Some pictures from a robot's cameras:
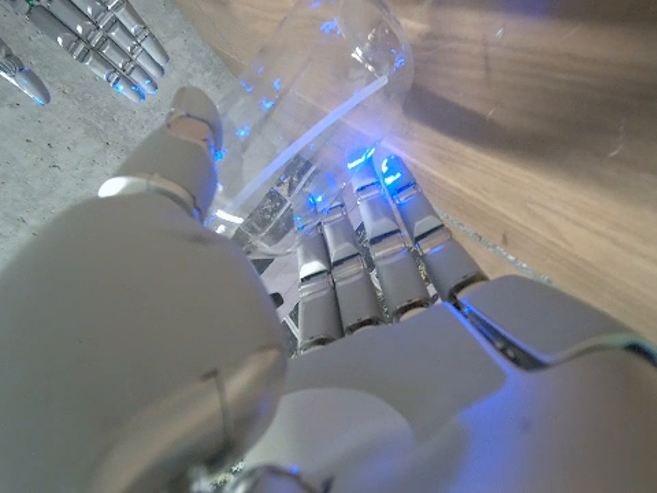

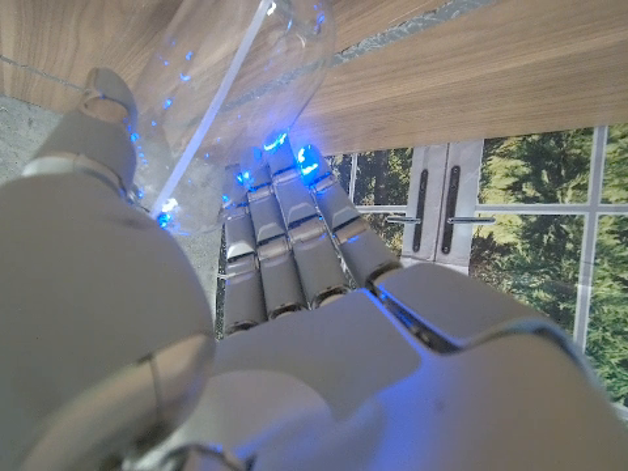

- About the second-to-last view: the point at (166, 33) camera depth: 68.7 cm
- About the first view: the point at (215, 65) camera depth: 75.2 cm
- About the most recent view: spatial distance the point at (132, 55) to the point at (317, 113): 24.7 cm
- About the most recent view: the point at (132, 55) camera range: 33.5 cm
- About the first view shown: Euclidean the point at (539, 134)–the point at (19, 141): 88.7 cm
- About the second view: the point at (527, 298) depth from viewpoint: 40.4 cm
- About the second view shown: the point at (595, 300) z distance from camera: 36.7 cm
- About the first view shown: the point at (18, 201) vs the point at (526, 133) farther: The point at (18, 201)
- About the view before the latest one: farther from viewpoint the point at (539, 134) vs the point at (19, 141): The point at (19, 141)
